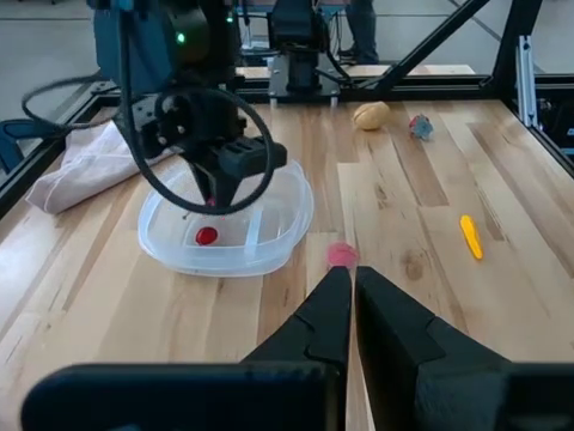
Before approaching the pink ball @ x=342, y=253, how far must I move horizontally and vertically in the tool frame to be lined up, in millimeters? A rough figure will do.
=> 9 mm right, 118 mm down.
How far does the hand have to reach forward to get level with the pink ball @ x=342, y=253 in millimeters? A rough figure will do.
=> Roughly 276 mm.
